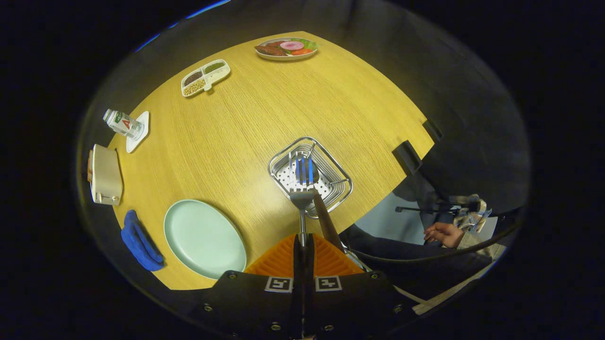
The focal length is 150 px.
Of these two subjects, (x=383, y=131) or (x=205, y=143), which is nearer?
(x=205, y=143)

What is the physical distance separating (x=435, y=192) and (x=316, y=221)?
148.9cm

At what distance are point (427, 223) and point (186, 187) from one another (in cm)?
185.0

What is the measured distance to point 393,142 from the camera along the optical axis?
323 mm

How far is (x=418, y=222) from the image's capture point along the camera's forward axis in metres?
1.182

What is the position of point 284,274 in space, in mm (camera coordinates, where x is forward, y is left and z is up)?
(74, 14, -73)

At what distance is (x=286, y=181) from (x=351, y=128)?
192 mm

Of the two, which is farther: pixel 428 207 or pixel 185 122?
pixel 428 207

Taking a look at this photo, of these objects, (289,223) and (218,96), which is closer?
(289,223)

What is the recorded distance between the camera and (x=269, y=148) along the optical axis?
0.286 meters

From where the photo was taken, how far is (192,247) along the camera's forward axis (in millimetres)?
210

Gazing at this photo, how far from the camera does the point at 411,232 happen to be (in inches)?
45.53

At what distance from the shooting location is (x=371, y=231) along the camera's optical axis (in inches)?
45.04

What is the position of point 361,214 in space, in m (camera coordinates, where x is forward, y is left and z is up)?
(0.280, -0.110, -0.096)

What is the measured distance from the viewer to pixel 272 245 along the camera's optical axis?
0.248 m

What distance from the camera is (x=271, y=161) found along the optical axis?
11.07 inches

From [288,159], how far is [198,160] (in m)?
0.196

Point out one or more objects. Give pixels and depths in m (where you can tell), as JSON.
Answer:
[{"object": "bottle", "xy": [123, 123]}, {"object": "dark handle", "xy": [326, 219]}, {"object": "food dish", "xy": [286, 48]}, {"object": "holder", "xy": [331, 163], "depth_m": 0.291}, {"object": "plate", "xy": [204, 237], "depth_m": 0.224}, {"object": "blue cloth", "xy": [138, 242]}]
